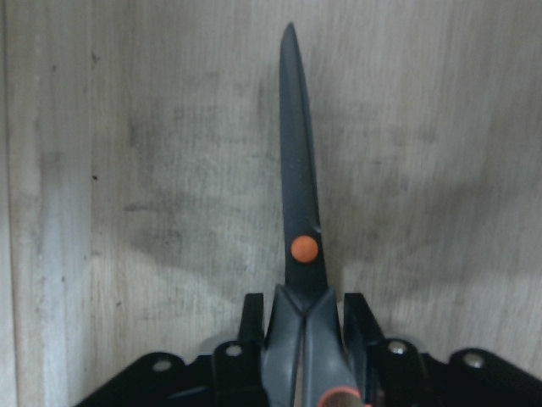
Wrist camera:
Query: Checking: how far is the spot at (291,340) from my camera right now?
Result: 14.5 cm
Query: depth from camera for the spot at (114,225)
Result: 15.5 cm
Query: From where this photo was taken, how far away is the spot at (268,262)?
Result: 16.1 cm
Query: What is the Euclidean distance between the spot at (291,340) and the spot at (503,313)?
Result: 9.9 cm
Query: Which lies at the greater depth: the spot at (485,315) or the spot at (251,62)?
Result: the spot at (485,315)
